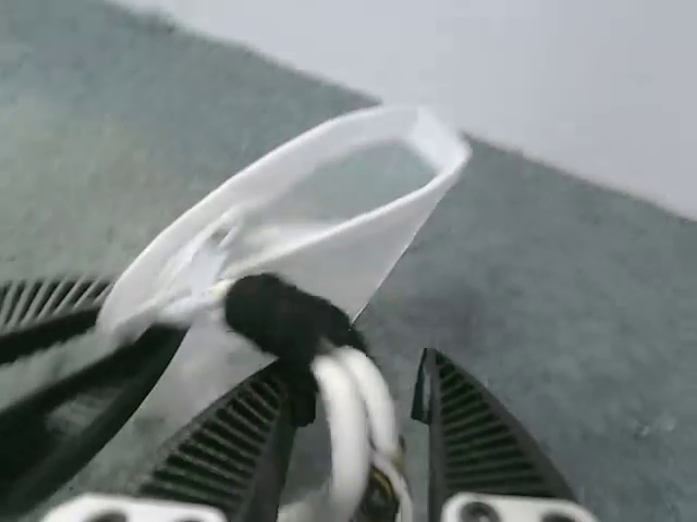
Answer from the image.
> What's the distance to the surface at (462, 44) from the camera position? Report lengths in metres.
0.509 m
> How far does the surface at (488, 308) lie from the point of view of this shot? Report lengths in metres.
0.412 m
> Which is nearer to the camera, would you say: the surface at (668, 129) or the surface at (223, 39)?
The surface at (668, 129)
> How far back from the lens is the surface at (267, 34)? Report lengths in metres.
0.611 m
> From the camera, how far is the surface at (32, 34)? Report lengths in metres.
0.588 m
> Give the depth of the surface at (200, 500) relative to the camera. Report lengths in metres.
0.079 m
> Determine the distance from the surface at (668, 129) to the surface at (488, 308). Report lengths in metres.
0.262 m
